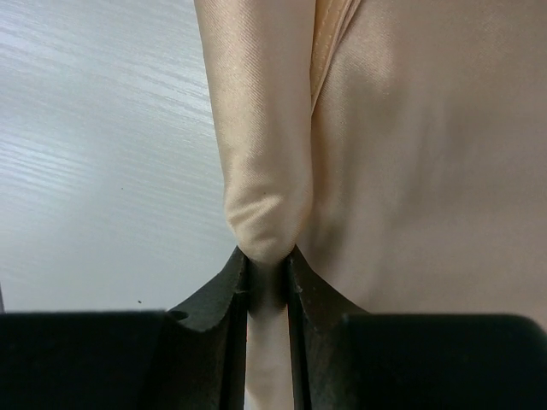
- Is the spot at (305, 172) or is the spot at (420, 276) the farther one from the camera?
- The spot at (420, 276)
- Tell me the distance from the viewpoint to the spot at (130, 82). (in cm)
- Roughly 12.5 cm
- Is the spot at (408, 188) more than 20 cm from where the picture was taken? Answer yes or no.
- No
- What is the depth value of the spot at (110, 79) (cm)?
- Roughly 12.7 cm
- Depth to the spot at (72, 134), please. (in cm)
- Roughly 14.1 cm
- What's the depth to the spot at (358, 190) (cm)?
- Roughly 12.5 cm
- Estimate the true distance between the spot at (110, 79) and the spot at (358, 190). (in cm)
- Roughly 10.3 cm
